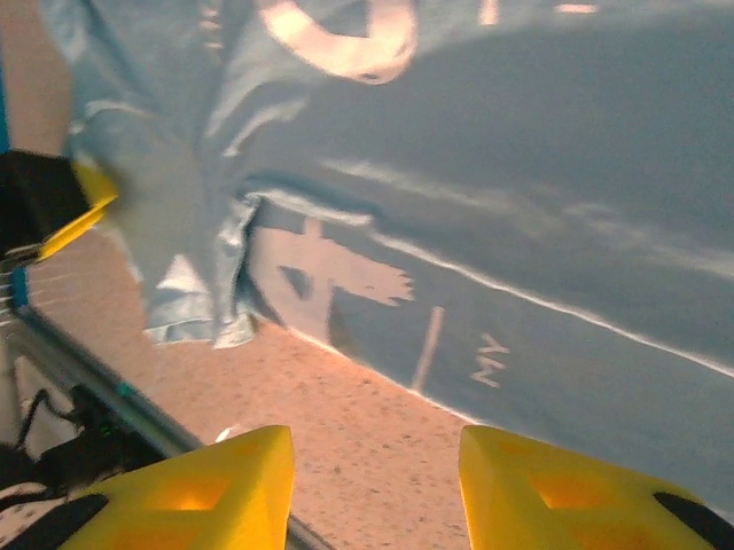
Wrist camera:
The spot at pixel (367, 344) is how far from the camera (centimeters)? Format: JSON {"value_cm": 24.5}
Depth check: is the spot at pixel (180, 110) in front of the spot at pixel (609, 249) from the camera's point of view? Format: JSON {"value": false}
which one closer to camera, the spot at pixel (575, 135) or the spot at pixel (430, 416)? Format: JSON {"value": "spot at pixel (575, 135)"}
Tell me how far into the scene the spot at pixel (680, 185) sits, measured from the camera. [centimeters] Format: JSON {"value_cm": 15.5}
Along the viewing direction, how far away is the spot at pixel (171, 380) (centimeters)? Format: JSON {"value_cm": 39.2}
how far apart the spot at pixel (609, 249) and the spot at pixel (171, 380)
[centimeters] Format: JSON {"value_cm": 36.0}
